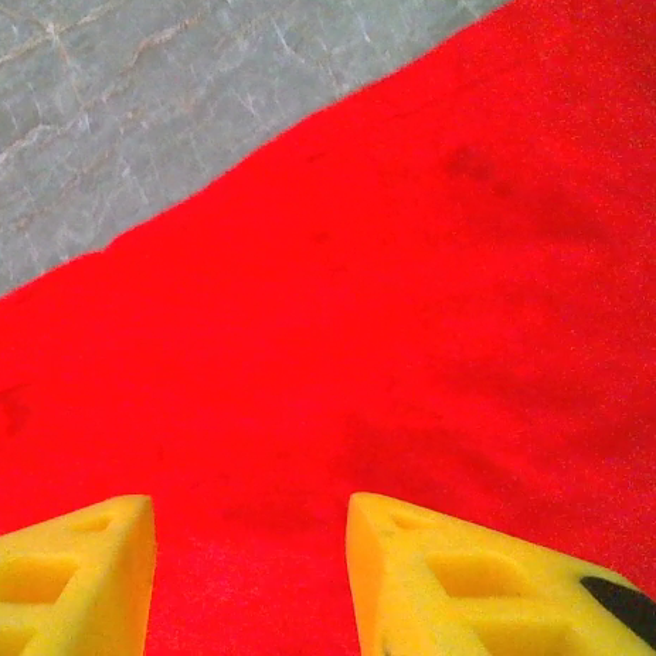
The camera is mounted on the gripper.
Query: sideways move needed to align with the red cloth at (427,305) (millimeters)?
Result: 55 millimeters right
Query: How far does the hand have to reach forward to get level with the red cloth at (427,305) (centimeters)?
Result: 8.7 centimeters
